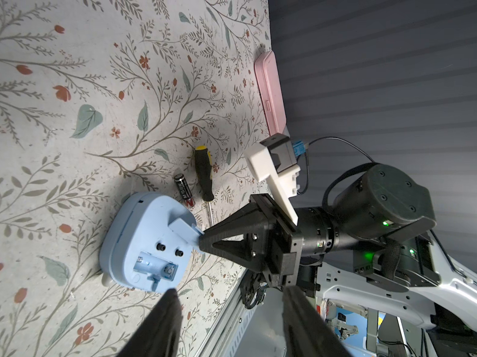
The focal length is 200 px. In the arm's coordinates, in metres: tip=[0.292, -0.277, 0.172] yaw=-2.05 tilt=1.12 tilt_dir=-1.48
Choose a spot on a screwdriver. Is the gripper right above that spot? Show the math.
Screwdriver: pixel (203, 176)
Spot straight below the gripper: (71, 250)
Gap right in the image ≈ 0.157 m
Gap up in the image ≈ 0.066 m
Image right, in the arm's axes = (cos(yaw), sin(yaw)) = (cos(-2.05), sin(-2.05)) = (-0.461, -0.887)
Image up, in the arm's axes = (-sin(yaw), cos(yaw)) = (0.887, -0.461)
Move = gap right * image right + gap up * image up = 0.157 * (-0.461, -0.887) + 0.066 * (0.887, -0.461) = (-0.014, -0.170) m
New position = tip + move = (0.292, -0.277) + (-0.014, -0.170) = (0.278, -0.447) m
Distance to move = sqrt((-0.014)^2 + (-0.170)^2) = 0.171 m
Lined up (within 0.02 m)? 0.171 >= 0.02, so no
